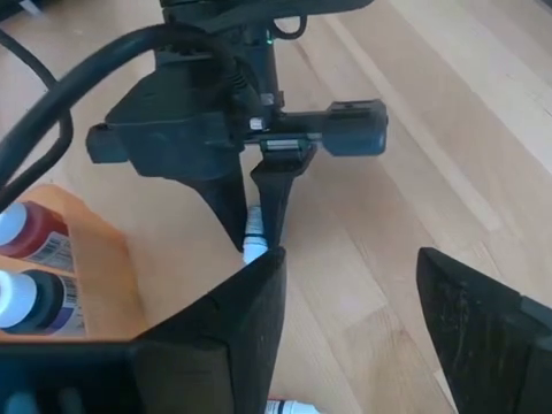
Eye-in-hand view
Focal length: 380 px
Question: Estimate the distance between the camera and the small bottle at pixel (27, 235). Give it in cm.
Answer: 21.5 cm.

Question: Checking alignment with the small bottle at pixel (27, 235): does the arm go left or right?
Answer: Left.

